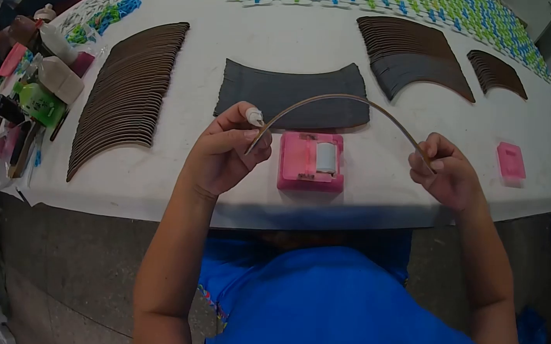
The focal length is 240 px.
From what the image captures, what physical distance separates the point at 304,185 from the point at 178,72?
16.00 inches

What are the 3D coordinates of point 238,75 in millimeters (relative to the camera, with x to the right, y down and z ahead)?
(-81, -210, 486)

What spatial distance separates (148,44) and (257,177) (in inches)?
20.48

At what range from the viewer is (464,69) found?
1.548 feet

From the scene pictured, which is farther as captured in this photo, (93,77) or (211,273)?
(93,77)

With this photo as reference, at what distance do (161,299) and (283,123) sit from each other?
36.4 centimetres

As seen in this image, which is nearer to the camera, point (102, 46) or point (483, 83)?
point (483, 83)

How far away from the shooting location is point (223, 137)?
274 mm

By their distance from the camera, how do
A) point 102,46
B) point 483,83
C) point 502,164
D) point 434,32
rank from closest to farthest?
point 502,164 → point 483,83 → point 434,32 → point 102,46

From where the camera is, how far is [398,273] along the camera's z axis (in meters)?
0.49

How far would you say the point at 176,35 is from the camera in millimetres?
541

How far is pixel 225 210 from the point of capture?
0.44 metres

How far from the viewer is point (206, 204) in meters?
0.31

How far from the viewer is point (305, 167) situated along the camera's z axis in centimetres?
39.0

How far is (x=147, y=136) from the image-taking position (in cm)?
45.2

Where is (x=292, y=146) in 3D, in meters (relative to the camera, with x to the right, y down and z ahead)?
(0.028, -0.044, 0.401)

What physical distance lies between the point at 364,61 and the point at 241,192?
405mm

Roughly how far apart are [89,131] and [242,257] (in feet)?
1.69

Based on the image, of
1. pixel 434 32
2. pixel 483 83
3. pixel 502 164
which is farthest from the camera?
pixel 434 32

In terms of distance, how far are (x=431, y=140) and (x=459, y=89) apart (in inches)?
14.02

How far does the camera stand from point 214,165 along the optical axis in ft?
0.96

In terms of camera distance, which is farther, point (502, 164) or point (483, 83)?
point (483, 83)

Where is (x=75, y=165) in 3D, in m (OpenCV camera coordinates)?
(-0.512, -0.021, 0.449)
